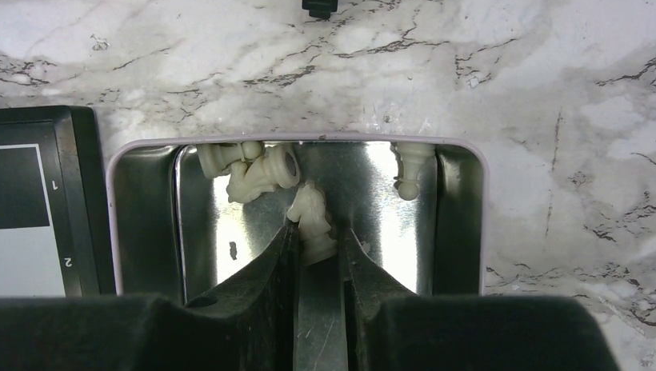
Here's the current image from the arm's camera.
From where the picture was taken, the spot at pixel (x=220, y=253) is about six inches away.
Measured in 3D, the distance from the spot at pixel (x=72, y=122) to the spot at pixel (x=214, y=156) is two inches.
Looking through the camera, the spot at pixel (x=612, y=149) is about six inches away.
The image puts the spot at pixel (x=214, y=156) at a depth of five inches.
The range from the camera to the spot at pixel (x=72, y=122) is five inches.
